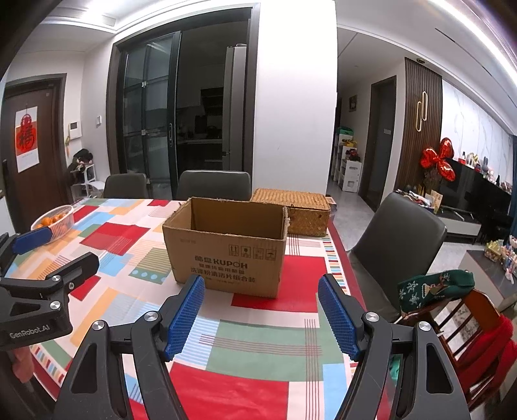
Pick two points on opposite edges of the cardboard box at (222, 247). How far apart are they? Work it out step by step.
Actual size ≈ 20.4 cm
Edge pixels: (217, 289), (228, 200)
Size in the image = √((228 - 217)² + (289 - 200)²) = 90 px
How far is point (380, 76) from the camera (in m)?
2.094
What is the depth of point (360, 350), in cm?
6.2
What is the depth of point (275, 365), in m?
0.261
